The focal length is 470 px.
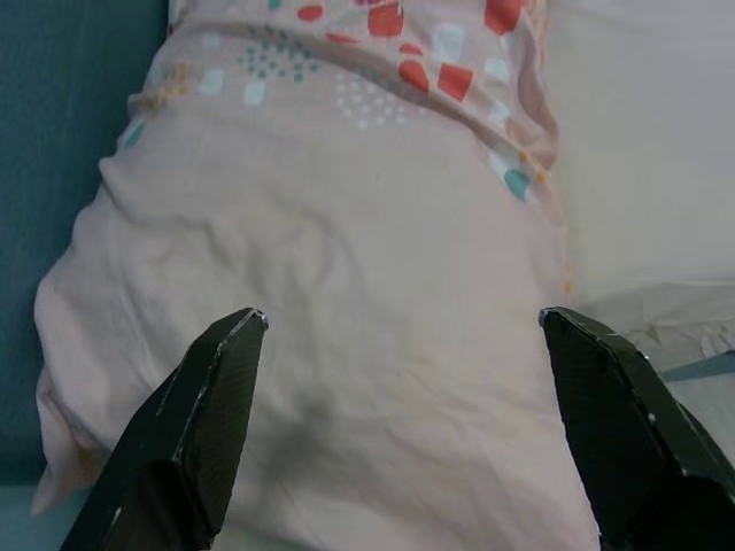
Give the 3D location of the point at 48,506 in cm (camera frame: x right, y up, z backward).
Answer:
(-20.5, -14.8, -29.6)

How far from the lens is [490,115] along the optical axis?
0.325 metres

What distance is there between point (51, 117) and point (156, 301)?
0.620 feet

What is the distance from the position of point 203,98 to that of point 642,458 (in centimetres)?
34.2

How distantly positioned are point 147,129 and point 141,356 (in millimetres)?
171

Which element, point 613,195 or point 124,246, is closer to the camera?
point 124,246

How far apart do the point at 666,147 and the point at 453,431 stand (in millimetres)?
328

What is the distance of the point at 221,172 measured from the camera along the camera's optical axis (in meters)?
0.299

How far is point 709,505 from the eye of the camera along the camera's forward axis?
6.3 centimetres

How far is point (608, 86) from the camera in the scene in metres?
0.440

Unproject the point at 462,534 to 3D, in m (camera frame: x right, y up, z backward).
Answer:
(0.044, -0.130, -0.234)

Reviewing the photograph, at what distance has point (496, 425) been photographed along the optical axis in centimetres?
24.4

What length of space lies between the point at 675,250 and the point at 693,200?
4.8cm

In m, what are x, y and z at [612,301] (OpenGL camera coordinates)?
(0.187, -0.022, -0.367)

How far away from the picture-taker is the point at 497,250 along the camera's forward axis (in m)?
0.287

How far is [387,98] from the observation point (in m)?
0.316

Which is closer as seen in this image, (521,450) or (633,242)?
(521,450)

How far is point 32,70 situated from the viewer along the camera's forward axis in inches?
13.10

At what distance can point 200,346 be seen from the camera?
88 mm

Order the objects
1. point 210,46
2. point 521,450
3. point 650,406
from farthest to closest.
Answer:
1. point 210,46
2. point 521,450
3. point 650,406

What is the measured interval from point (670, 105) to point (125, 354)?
48.0 cm

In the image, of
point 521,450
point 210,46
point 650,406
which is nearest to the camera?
point 650,406

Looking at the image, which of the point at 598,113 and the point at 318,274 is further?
the point at 598,113
